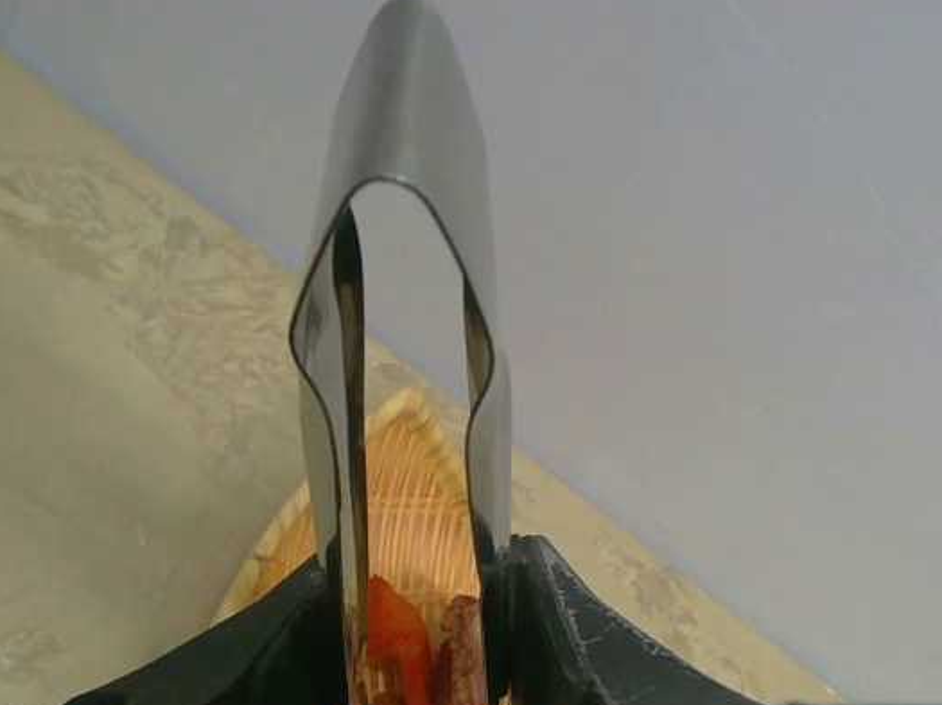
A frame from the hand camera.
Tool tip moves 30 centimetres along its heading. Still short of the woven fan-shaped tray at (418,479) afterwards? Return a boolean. false
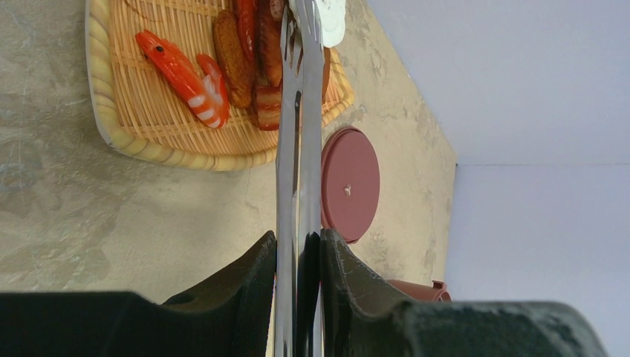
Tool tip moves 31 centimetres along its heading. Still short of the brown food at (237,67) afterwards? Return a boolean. false
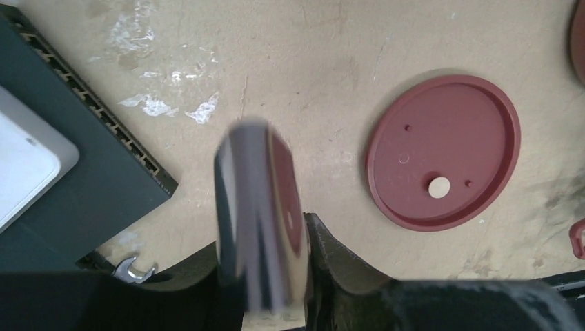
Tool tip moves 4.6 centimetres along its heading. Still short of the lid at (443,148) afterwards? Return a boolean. true
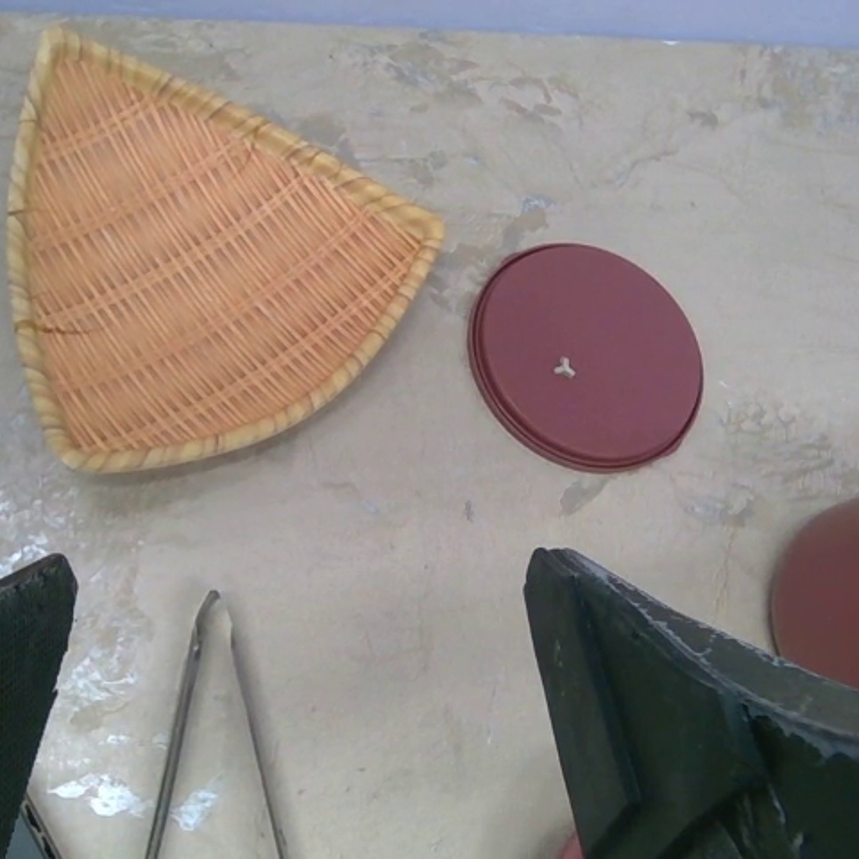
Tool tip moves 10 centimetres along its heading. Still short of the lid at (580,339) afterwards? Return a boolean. true
